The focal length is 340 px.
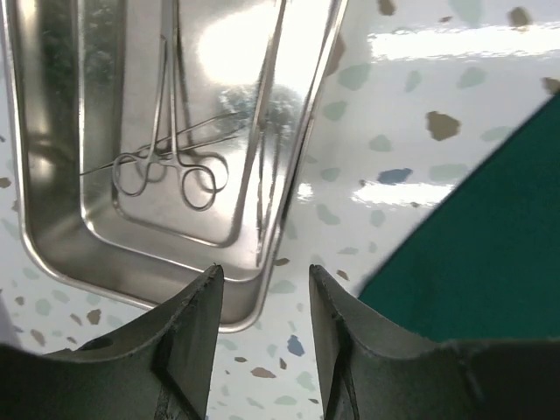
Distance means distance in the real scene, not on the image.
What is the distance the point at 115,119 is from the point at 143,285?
112 millimetres

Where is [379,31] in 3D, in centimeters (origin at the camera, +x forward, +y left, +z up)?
(17.7, -4.9, 9.5)

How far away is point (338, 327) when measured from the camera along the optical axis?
0.269 feet

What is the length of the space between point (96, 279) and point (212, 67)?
0.157 m

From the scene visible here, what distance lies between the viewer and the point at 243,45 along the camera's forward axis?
190 mm

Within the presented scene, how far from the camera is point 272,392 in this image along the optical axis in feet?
0.969

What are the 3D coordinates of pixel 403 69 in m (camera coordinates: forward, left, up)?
(0.182, -0.063, 0.077)

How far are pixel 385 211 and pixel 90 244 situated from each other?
21.2cm

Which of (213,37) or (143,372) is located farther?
(213,37)

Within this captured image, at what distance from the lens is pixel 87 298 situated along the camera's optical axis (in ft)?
0.944

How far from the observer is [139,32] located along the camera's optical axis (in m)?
0.196

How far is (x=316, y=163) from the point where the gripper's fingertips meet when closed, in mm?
87

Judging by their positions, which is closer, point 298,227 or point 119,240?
point 298,227

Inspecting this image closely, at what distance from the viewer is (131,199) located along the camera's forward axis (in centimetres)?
24.2

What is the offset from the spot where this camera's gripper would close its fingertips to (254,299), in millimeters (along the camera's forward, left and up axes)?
(71, 12, -31)

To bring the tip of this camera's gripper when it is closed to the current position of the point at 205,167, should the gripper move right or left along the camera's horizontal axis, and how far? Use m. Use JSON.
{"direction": "left", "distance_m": 0.041}

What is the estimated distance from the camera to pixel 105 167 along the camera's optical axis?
235 mm

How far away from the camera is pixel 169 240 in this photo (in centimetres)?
25.0

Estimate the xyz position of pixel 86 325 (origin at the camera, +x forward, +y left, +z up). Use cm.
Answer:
(30.0, 17.8, -10.0)

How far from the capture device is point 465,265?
21.9 cm

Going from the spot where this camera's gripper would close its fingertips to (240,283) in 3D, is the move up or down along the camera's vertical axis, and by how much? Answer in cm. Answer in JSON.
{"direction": "down", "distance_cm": 2.8}

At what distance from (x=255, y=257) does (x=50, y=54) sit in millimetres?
180

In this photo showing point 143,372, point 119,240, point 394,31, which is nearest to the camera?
point 143,372

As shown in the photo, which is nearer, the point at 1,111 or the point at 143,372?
the point at 143,372

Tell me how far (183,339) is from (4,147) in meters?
0.250

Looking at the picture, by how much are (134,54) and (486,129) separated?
20.7 cm

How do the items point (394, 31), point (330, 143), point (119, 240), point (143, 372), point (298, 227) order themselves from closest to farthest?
point (143, 372)
point (394, 31)
point (330, 143)
point (298, 227)
point (119, 240)
